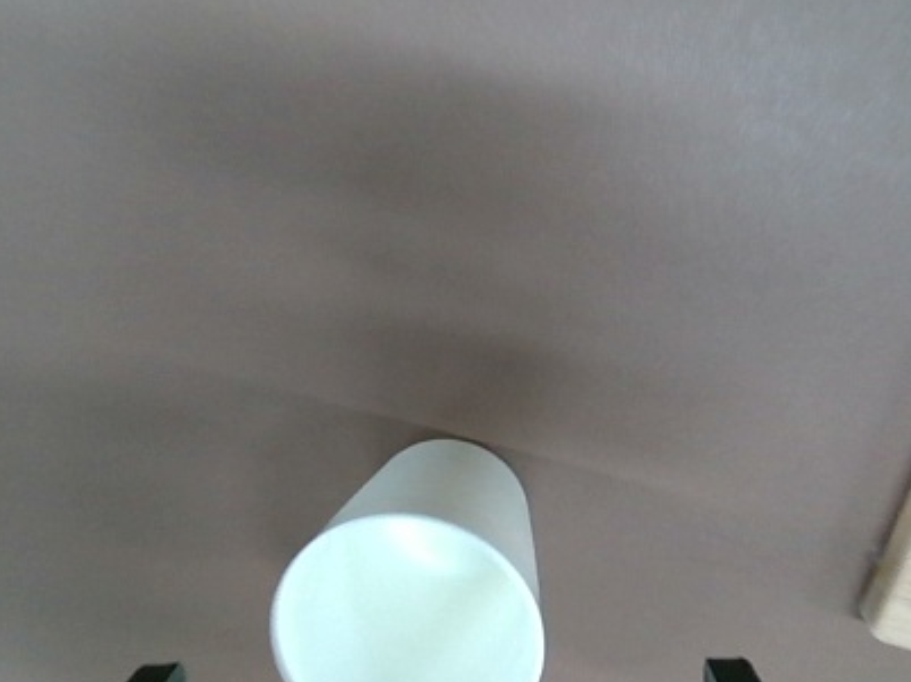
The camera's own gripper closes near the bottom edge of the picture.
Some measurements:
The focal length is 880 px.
To center on the white IKEA cup, the arm must translate left.
The gripper's remaining advance to be level with the white IKEA cup is 0.14 meters.
